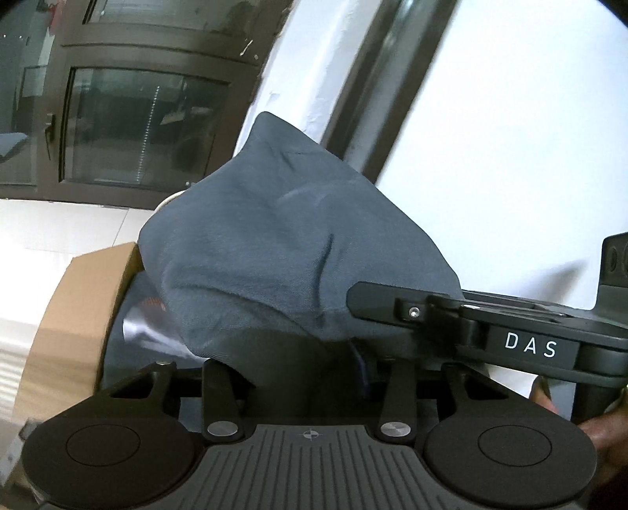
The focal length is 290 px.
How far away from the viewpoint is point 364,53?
22.07 inches

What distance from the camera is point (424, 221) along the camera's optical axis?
335mm

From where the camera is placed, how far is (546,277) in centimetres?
19.0

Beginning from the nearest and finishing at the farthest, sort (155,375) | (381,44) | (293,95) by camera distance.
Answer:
(155,375) → (381,44) → (293,95)

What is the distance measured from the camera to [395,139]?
0.397 m

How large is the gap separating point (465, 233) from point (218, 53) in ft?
2.834

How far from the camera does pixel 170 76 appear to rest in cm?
70.5

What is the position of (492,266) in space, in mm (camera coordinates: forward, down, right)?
(243, -2, 172)

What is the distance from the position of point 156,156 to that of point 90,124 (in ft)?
1.008

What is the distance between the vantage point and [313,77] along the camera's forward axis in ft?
2.279

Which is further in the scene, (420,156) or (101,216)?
(101,216)

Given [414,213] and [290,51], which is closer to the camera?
[414,213]

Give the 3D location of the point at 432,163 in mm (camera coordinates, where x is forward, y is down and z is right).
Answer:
(327, -132, 149)

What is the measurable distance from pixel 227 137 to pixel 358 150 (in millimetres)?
479

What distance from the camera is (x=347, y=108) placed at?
634 mm

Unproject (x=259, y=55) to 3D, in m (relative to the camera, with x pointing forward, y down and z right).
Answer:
(0.705, -0.649, -0.163)

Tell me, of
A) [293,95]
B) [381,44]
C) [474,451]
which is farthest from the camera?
[293,95]

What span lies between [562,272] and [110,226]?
3.286ft

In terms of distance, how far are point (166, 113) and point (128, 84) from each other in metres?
0.187

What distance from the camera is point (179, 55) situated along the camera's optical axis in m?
0.658

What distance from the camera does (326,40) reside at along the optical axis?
0.631m

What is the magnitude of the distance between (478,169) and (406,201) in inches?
4.57

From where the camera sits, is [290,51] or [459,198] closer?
[459,198]
